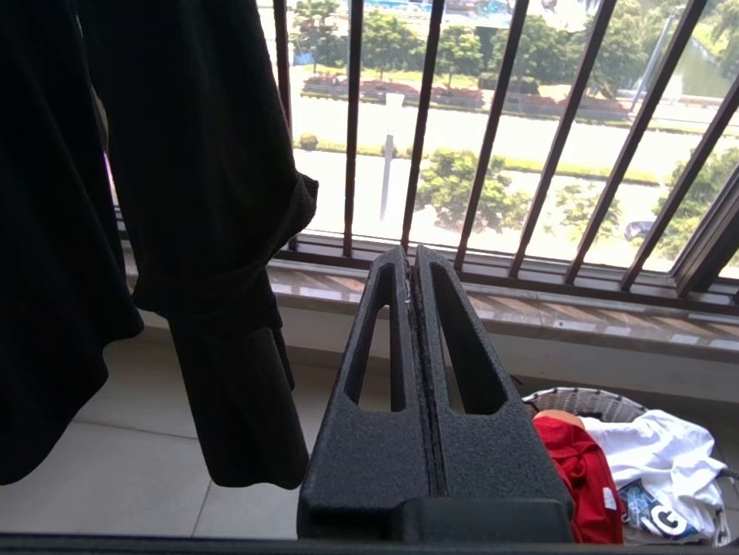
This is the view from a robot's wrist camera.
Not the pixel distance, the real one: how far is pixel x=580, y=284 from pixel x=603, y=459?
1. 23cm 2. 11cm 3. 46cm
3.

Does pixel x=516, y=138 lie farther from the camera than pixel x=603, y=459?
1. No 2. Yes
2.

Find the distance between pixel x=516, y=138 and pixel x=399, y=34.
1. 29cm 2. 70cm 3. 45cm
1.

